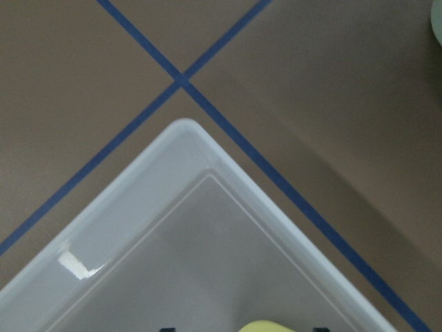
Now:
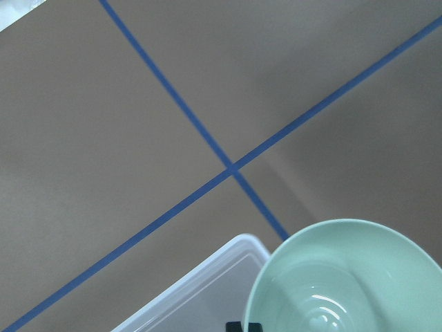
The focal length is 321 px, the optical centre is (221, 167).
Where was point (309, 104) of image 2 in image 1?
out of view
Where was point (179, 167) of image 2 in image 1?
[120, 88]
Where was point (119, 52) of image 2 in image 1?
out of view
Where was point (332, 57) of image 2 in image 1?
out of view
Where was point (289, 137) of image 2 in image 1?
[243, 34]
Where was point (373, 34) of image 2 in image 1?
out of view
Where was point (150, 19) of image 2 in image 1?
out of view
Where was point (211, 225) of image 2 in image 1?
hidden
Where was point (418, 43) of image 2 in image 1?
out of view
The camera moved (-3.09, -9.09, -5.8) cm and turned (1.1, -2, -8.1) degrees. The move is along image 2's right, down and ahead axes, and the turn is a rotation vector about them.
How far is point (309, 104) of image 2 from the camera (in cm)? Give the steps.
Match in image 1: out of view, so can't triangulate
Depth ≈ 40.6 cm
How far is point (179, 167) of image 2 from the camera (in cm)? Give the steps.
Match in image 1: (120, 88)
Lens distortion: small
Corrected for the turn = (120, 88) rotated by (-1.1, 2, 8.1) degrees = (144, 83)
Disparity in y = 83 - 167 = -84 px
Pixels from centre = 83 - 167 = -84 px
Depth = (focal length × move down - pixels from centre × move ahead) / disparity = (321 × (-9.09) - (-84) × (-5.8)) / (-84) = (-2917.89 - 487.2) / (-84) = -3405.09 / (-84) = 40.5 cm
